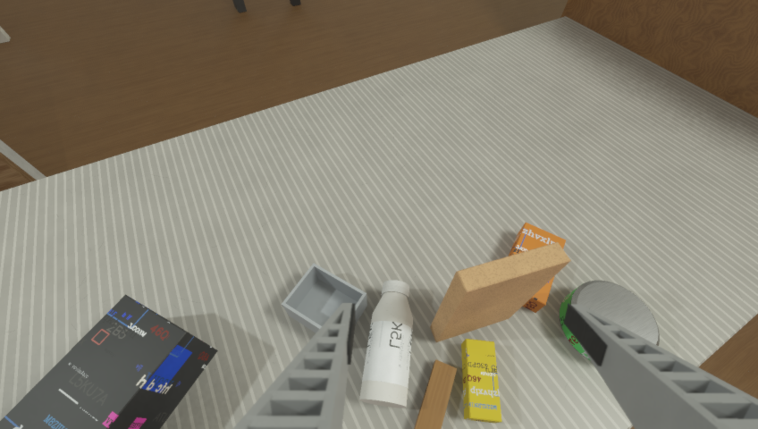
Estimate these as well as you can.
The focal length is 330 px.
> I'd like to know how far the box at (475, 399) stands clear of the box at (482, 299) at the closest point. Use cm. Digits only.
0.9
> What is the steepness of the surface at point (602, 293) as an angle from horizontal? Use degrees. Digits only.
0
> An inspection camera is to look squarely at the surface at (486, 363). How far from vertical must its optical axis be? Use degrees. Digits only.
0
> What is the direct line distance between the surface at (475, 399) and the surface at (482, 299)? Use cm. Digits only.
10.8
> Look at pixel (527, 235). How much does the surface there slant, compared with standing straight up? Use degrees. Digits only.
90
